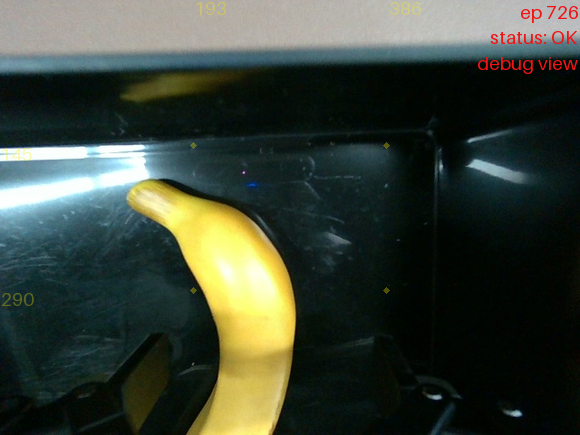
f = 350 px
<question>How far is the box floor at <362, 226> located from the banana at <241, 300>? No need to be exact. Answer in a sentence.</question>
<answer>Going straight from the box floor at <362, 226> to the banana at <241, 300> covers 8 cm.</answer>
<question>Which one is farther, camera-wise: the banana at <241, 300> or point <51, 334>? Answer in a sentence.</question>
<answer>Comparing point <51, 334> and the banana at <241, 300>, the more distant object is point <51, 334>.</answer>
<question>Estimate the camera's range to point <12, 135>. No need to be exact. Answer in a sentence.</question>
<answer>Measured from the camera, point <12, 135> is 15 cm away.</answer>
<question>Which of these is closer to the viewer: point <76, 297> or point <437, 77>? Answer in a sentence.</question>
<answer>Between point <76, 297> and point <437, 77>, the one closer to the camera is point <437, 77>.</answer>
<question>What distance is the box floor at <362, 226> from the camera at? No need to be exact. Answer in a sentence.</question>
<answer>The box floor at <362, 226> has a depth from the camera of 18 cm.</answer>
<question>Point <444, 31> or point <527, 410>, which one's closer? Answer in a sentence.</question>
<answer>Of point <527, 410> and point <444, 31>, the lower depth value goes to point <527, 410>.</answer>
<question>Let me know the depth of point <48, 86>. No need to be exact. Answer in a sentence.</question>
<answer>Seen from the camera, point <48, 86> lies at a depth of 9 cm.</answer>
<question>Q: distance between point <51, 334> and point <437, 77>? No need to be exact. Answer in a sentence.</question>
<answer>The vector from point <51, 334> to point <437, 77> has a length of 21 cm.</answer>
